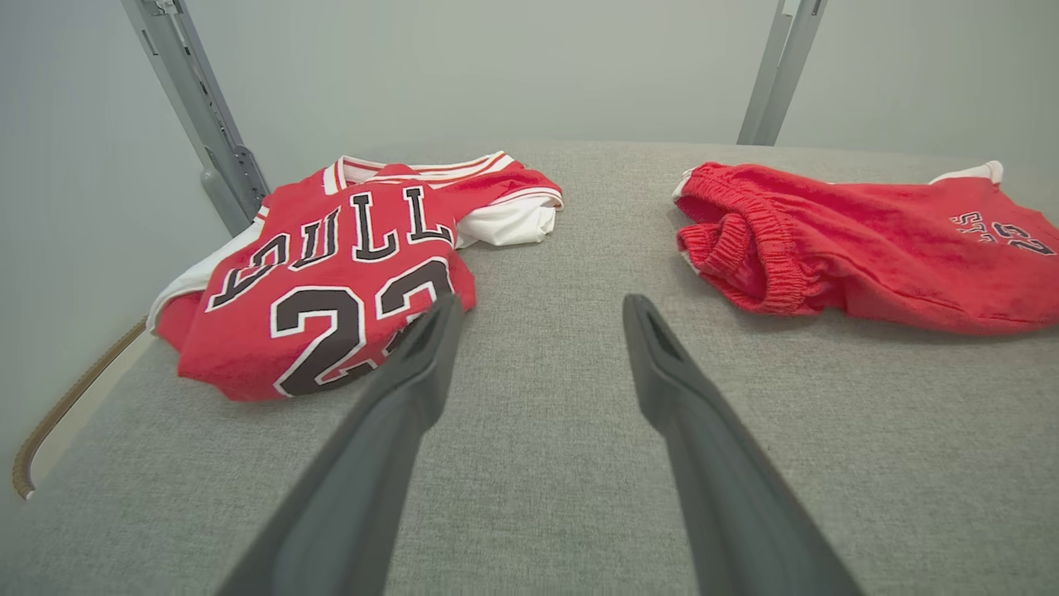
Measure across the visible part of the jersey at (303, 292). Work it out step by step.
Real size: about 27.3 cm
Endpoints: (177, 370), (517, 161)
Apparent size = sqrt((517 - 177)^2 + (370 - 161)^2) = 399 px
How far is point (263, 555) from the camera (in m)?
0.049
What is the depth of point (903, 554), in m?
0.158
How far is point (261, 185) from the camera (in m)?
0.831
